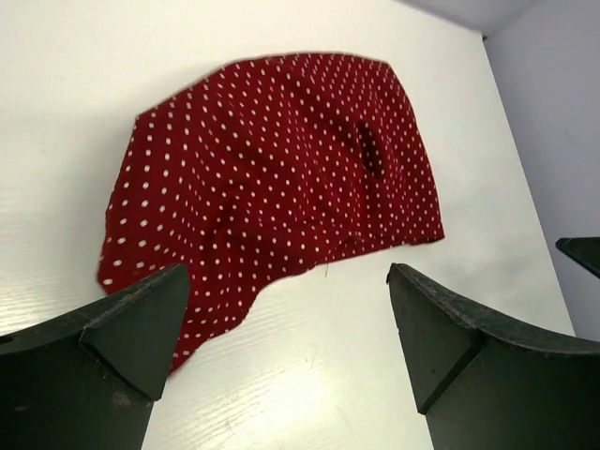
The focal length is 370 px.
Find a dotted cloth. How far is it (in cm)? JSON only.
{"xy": [284, 166], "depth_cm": 32.4}
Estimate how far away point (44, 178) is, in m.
0.252
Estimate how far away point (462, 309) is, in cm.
9.3
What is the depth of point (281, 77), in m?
0.348
